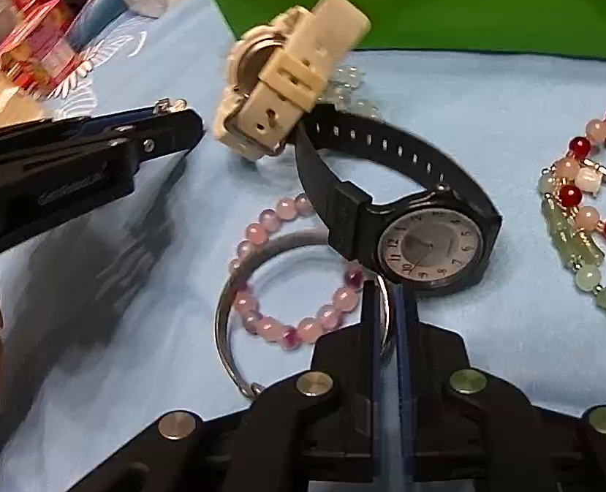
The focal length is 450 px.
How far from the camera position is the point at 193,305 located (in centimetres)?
16.8

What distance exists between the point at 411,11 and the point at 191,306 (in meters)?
0.152

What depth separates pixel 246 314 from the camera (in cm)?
15.7

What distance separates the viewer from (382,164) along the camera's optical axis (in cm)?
16.6

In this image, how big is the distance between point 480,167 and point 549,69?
0.061 metres

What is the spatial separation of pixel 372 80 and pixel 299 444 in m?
0.165

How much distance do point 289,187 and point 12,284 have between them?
0.181 meters

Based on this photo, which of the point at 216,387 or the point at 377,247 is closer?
the point at 377,247

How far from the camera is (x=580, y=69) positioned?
6.00 inches

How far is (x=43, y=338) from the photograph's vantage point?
19.3cm

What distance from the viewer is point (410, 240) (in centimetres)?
12.0

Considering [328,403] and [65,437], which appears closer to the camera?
[328,403]

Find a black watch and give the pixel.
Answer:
(413, 230)

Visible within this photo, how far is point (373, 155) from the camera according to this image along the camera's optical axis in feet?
0.542

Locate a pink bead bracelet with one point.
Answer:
(296,281)

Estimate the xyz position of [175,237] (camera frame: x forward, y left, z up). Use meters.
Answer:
(0.190, 0.055, 0.003)

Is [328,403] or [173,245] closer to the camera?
[328,403]

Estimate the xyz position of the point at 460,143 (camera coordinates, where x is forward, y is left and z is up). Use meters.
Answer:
(0.158, -0.059, 0.038)

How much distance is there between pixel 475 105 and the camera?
16.4 centimetres

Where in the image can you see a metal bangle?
(234, 332)
